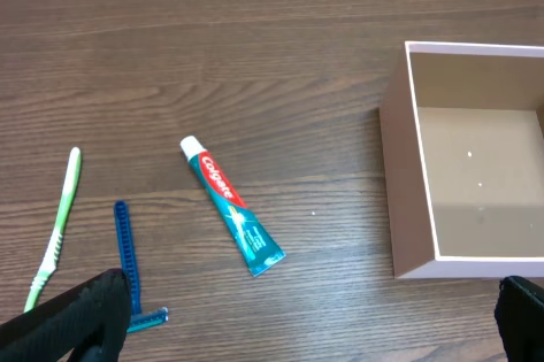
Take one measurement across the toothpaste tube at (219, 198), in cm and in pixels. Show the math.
Real span ≈ 14.3 cm
Endpoints: (180, 146), (270, 266)
Span in the image = √((270 − 180)² + (266 − 146)²) = 150 px
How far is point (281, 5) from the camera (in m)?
0.468
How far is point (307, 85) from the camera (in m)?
0.418
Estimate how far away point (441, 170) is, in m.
0.382
